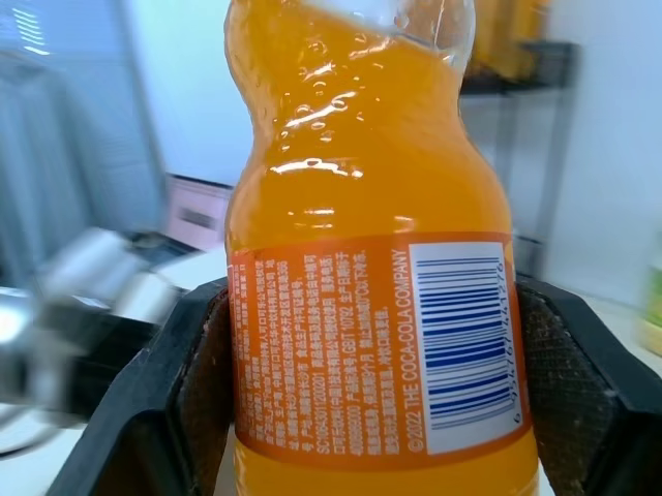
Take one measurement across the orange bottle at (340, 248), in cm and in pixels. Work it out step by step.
Physical size ~ 5.3 cm
Edge pixels: (228, 253), (511, 242)
Size in pixels = sqrt((511 - 228)**2 + (253 - 242)**2) = 283 px
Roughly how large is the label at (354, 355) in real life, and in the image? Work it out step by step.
Physical size ~ 5.1 cm
Edge pixels: (235, 366), (521, 341)
Size in pixels = sqrt((521 - 235)**2 + (366 - 341)**2) = 287 px
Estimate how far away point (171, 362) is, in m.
0.065
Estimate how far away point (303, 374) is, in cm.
6.5
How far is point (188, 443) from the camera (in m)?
0.062
